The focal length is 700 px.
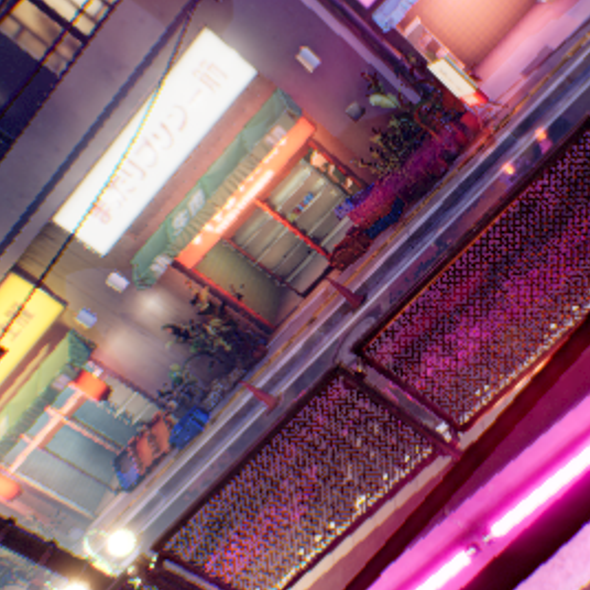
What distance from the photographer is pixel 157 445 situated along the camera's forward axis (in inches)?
721

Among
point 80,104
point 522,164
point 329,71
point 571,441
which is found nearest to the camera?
point 571,441

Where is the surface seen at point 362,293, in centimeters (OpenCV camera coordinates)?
(142, -4, 1410)

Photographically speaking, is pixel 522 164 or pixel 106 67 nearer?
pixel 522 164

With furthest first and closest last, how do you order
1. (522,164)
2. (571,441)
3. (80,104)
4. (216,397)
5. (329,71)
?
(216,397), (80,104), (329,71), (522,164), (571,441)

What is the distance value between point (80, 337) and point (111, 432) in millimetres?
6231

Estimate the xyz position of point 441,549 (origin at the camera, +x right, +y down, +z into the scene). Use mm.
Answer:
(1140, 1919, 5347)

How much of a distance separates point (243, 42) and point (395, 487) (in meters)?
10.6

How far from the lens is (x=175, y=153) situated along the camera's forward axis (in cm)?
1528

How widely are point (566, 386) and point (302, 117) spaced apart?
1095 centimetres

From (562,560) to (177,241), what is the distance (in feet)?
37.9

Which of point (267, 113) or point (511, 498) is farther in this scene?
point (267, 113)

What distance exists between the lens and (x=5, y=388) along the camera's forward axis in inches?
746

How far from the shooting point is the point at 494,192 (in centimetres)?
1173

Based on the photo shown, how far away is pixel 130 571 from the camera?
6.10 meters

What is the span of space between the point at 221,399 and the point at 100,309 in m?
3.46

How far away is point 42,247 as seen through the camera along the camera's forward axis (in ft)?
55.1

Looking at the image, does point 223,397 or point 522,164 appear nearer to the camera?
point 522,164

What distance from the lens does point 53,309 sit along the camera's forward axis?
17.3m

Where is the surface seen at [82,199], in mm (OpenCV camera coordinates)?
(-4349, -2091, 15984)

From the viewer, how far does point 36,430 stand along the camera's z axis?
70.6ft

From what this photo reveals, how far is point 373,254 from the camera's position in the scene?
14.6 meters

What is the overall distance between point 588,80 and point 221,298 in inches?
376
